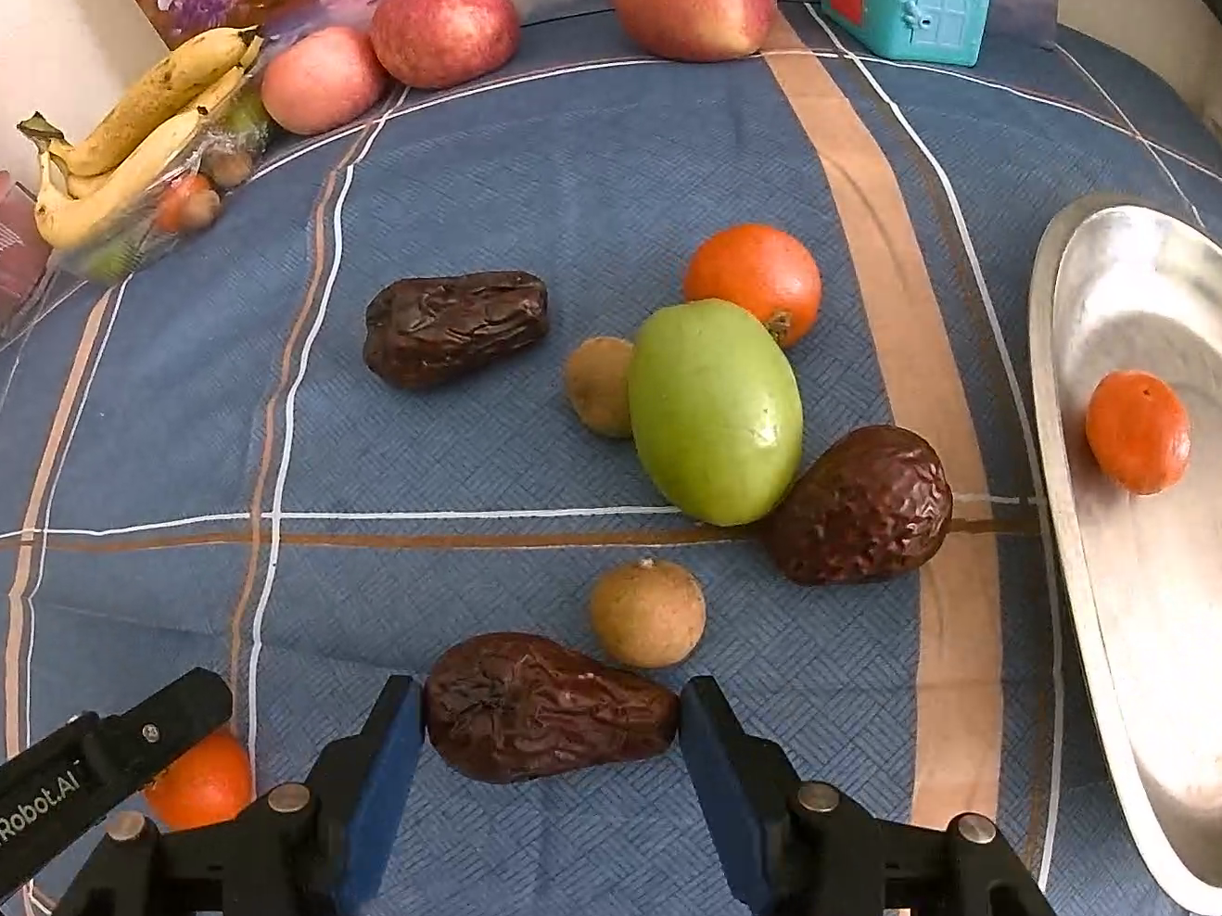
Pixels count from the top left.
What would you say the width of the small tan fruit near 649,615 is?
0.024 meters
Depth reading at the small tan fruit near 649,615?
0.116 meters
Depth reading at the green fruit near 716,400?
0.108 meters
